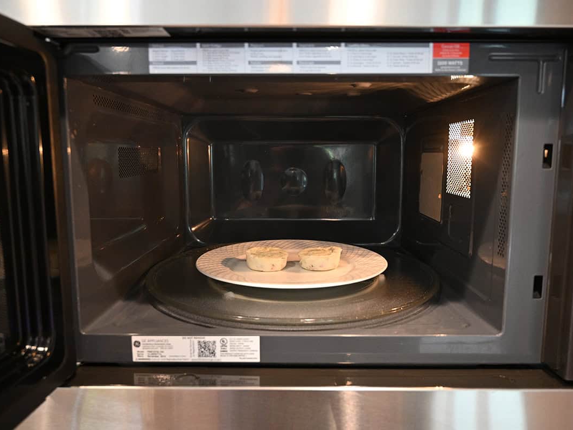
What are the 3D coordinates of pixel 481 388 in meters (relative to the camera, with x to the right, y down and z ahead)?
(0.26, 0.24, 0.59)

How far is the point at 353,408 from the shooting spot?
588mm

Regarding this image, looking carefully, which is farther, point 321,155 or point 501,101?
point 321,155

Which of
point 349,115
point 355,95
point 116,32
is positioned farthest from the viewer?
point 349,115

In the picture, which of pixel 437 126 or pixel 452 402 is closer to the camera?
pixel 452 402

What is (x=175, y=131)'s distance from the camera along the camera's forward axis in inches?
44.4

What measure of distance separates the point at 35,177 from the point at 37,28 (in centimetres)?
18

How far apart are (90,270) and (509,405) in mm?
629

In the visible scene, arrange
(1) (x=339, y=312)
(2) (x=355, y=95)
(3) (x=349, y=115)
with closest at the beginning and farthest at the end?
(1) (x=339, y=312), (2) (x=355, y=95), (3) (x=349, y=115)

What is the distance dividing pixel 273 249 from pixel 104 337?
373 mm

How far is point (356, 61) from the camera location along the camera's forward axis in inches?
22.7

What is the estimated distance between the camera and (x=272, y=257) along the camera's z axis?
0.86 meters

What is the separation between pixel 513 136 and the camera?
608 mm

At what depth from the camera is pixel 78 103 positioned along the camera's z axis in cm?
63

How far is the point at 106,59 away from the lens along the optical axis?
0.59 meters

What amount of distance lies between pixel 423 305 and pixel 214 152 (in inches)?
28.9

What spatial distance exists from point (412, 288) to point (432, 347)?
19 cm

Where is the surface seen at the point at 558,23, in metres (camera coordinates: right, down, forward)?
(0.33, -0.23, 0.53)

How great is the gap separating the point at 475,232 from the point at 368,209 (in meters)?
0.50

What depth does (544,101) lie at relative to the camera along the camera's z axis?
590 millimetres

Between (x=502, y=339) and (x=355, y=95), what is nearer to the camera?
(x=502, y=339)

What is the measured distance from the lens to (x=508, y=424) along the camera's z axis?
0.59 meters

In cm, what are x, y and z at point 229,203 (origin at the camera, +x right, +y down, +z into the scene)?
(-16, -3, 125)
